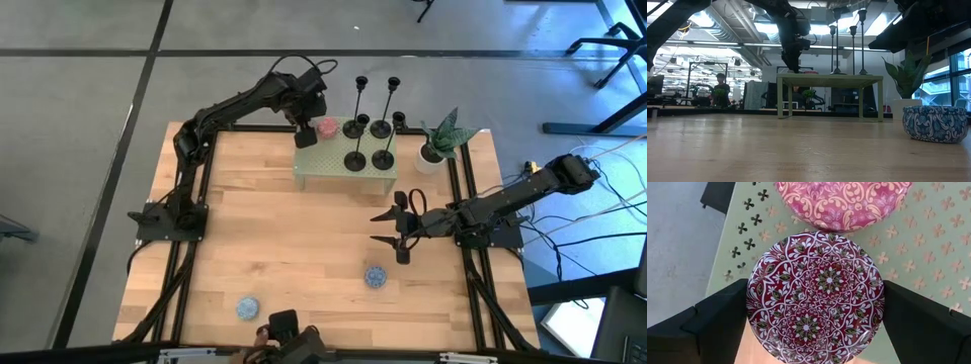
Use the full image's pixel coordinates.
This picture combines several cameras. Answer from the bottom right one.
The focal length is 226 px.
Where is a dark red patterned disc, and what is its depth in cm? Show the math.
Position in the image: (815, 299)
Endpoints: (746, 300), (883, 300)
Span in pixels = 883 - 746 = 137 px
Real span ~ 5.6 cm
Distance from the camera = focal length * real span / span in pixels = 226 * 5.6 / 137 = 9.2 cm
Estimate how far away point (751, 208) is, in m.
0.138
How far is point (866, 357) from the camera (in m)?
0.130
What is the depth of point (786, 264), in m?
0.091
